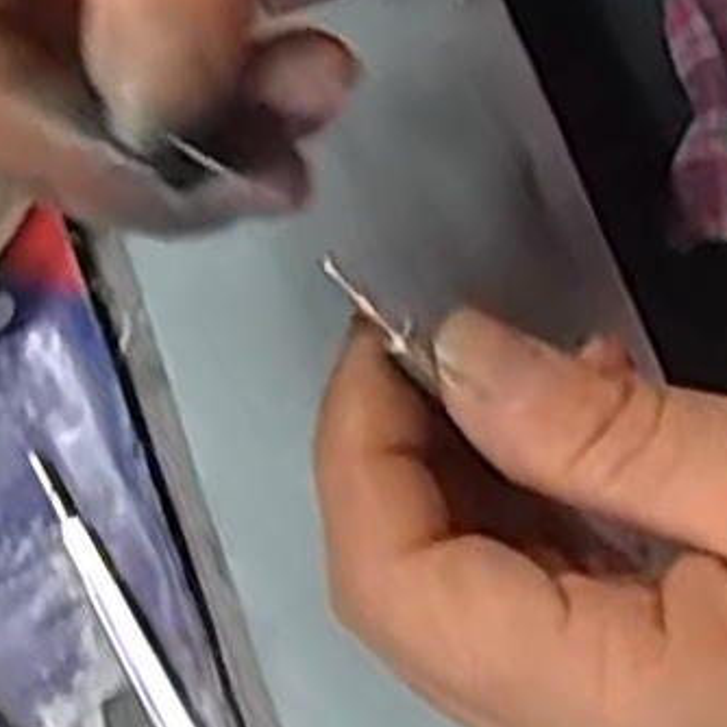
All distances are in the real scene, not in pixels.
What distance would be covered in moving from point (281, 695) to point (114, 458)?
60 millimetres

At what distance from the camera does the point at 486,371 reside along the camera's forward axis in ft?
0.711

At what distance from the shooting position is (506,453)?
216 millimetres

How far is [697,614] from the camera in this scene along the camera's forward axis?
7.81 inches

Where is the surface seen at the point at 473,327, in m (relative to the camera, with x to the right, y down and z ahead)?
(0.016, -0.005, 0.218)

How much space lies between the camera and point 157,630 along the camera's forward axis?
11.56 inches

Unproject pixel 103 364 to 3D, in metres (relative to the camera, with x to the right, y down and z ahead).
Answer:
(-0.054, 0.000, 0.309)

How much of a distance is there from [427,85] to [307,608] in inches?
4.49

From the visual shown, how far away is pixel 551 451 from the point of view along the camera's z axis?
8.42 inches

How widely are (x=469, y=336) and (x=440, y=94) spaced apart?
0.116 m

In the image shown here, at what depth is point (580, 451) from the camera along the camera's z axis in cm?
21.3

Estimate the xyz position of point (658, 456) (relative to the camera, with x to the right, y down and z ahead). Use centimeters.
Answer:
(4.1, 1.3, 21.0)

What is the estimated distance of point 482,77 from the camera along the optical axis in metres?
0.322

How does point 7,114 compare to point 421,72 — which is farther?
point 421,72

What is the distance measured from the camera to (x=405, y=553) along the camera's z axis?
0.200 metres

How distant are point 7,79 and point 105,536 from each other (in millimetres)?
119

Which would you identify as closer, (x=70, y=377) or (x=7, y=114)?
(x=7, y=114)

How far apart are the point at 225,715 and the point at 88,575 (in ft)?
0.129

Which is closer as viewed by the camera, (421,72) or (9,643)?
(9,643)

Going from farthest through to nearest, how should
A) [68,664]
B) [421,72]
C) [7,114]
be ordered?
[421,72]
[68,664]
[7,114]

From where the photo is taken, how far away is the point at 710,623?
195 millimetres

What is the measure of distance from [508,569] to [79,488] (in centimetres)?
12.9

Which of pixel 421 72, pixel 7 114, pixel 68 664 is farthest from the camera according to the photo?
pixel 421 72
